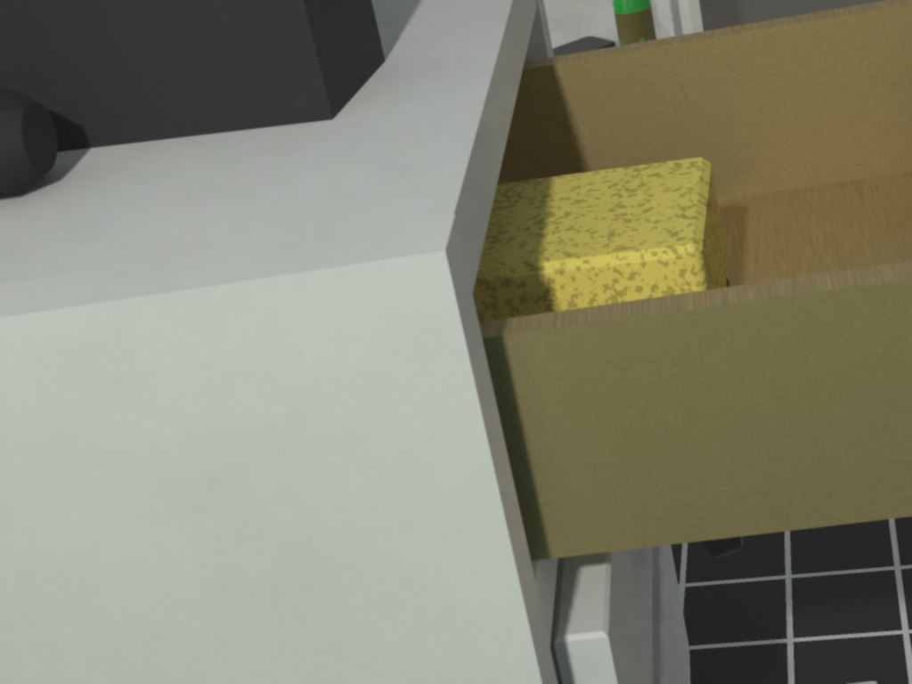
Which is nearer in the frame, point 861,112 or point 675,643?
point 861,112

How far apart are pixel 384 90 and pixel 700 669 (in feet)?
1.416

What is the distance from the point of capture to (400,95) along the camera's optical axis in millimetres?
408

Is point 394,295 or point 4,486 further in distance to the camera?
point 4,486

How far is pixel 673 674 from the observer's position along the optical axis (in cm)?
53.2

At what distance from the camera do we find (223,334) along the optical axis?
1.064ft

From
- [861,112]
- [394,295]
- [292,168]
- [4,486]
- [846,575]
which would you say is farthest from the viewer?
[846,575]

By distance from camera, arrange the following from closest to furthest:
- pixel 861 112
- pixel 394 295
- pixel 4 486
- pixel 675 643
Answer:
pixel 394 295
pixel 4 486
pixel 861 112
pixel 675 643

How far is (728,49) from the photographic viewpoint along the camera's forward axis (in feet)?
1.662

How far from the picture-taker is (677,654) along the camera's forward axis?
1.826 feet

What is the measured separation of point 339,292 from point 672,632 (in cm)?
26.9

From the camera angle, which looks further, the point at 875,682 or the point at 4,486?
the point at 875,682

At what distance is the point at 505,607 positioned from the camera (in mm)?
345

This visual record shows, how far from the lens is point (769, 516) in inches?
14.24

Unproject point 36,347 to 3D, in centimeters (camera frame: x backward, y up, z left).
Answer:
(-33.0, -0.1, 8.0)

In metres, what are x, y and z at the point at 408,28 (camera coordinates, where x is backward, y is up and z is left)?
(-0.462, 0.083, 0.013)

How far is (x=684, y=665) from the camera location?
0.579m

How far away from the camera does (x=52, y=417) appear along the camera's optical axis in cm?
33.6

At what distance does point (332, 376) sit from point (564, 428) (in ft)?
0.186

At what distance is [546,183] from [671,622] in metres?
0.170

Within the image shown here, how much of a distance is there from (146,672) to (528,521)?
3.38 inches

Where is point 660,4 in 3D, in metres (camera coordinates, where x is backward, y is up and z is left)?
(-2.455, 0.477, -0.289)

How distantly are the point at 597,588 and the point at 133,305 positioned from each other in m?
0.131
